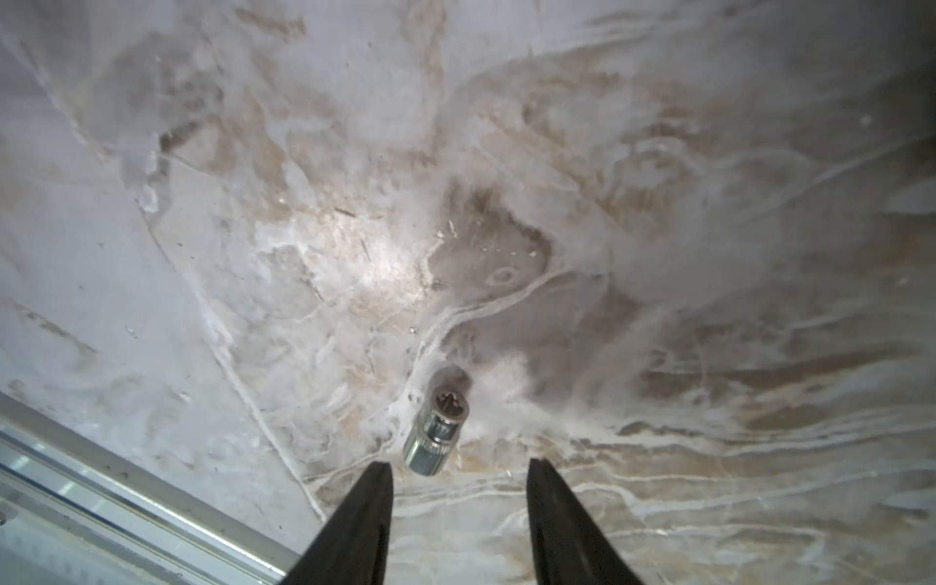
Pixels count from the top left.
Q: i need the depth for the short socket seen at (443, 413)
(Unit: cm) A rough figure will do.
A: It's 11 centimetres away.
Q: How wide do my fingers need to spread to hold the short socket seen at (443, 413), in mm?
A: Best guess: 15 millimetres.
